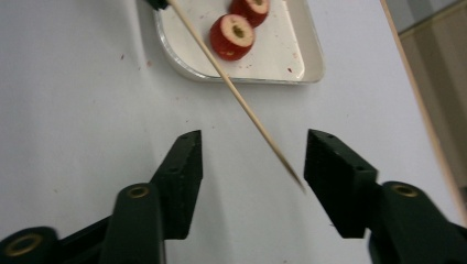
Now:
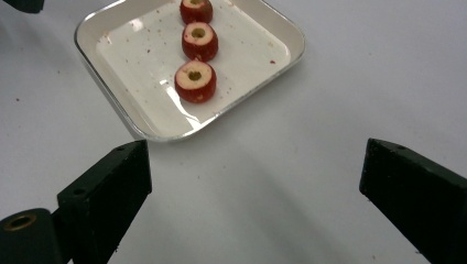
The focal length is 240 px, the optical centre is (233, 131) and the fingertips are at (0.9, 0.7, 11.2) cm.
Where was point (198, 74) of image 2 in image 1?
[240, 32]
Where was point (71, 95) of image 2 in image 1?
out of view
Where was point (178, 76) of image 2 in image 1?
[225, 20]
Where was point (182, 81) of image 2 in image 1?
[225, 28]
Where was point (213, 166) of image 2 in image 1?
[204, 119]
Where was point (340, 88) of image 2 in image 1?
[321, 125]
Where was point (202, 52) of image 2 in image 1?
[249, 17]
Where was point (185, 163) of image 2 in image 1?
[181, 100]
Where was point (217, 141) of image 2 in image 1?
[218, 100]
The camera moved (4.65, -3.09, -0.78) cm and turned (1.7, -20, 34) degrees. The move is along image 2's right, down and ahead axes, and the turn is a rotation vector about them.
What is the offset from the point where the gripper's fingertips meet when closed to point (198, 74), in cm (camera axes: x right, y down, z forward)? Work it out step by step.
Match in image 1: (240, 32)
Lens distortion: small
Corrected for the turn = (240, 32) rotated by (-1.7, 20, -34) degrees = (265, 26)
Parallax in x = 265 − 198 = 67 px
Pixels from centre = 265 − 233 = 32 px
Depth = (focal length × move right − pixels from centre × move ahead) / parallax = (240 × 4.65 − 32 × (-0.78)) / 67 = (1116 − (-24.96)) / 67 = 1140.96 / 67 = 17.0 cm
Right of the camera = (x − centre x) × depth / focal length = (198 − 233) × 17.0 / 240 = -2.5 cm
Down from the camera = (y − centre y) × depth / focal length = (74 − 131) × 17.0 / 240 = -4.0 cm
From the fingertips = (right, down, depth) − fingertips = (-2.5, -4.0, 17.0) − (0.9, 0.7, 11.2) = (-3.4, -4.7, 5.8) cm
Between the fingers? no
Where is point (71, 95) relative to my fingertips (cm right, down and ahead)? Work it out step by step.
Match in image 1: out of view, so can't triangulate
Depth ≈ 19.0 cm
Right of the camera ≈ -13.0 cm
Down from the camera ≈ -2.9 cm
From the fingertips = (right, down, depth) − fingertips = (-13.0, -2.9, 19.0) − (0.9, 0.7, 11.2) = (-13.9, -3.6, 7.8) cm
Between the fingers? no
